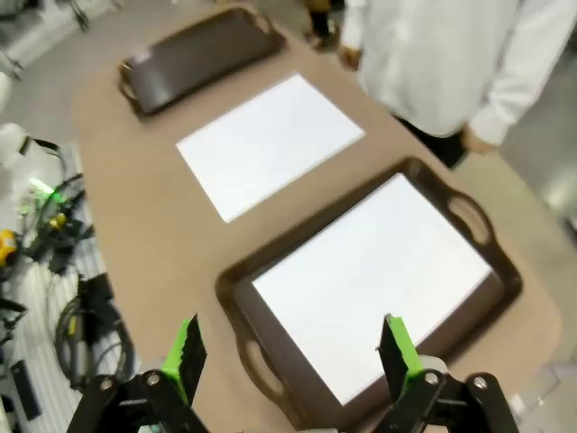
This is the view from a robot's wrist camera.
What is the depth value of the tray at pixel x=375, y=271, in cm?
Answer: 45.3 cm
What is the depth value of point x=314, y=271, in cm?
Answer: 46.2 cm
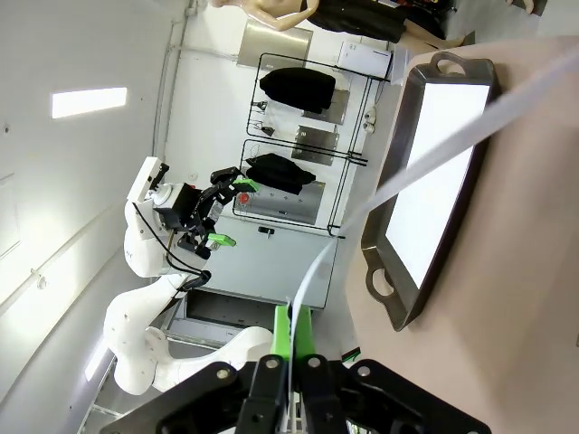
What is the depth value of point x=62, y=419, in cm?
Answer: 208.0 cm
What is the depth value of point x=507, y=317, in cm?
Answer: 26.2 cm
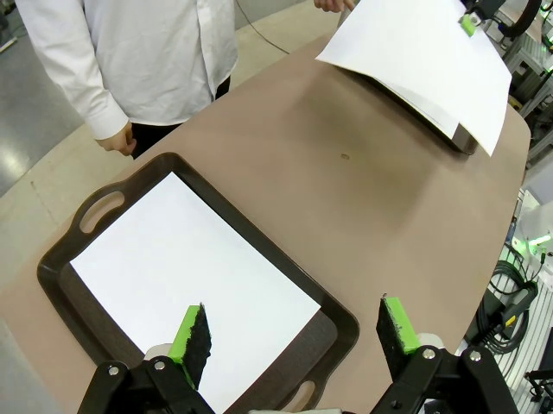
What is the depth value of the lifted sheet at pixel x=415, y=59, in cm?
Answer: 30.4 cm
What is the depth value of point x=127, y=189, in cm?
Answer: 42.6 cm
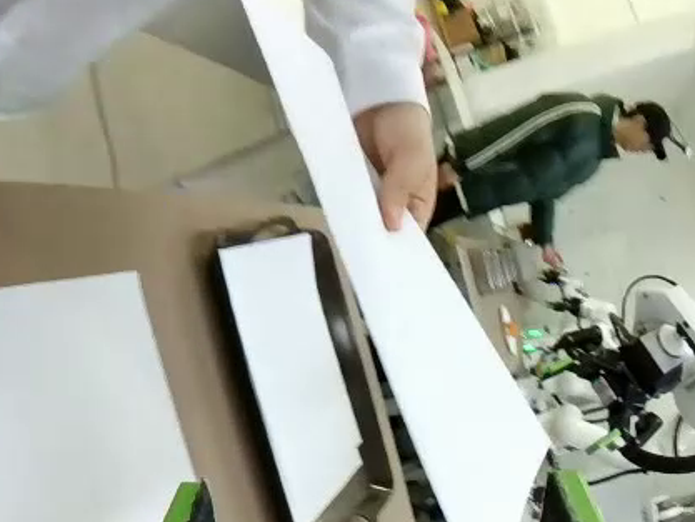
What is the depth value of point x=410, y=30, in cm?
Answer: 46.1 cm
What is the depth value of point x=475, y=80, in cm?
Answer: 383.3 cm
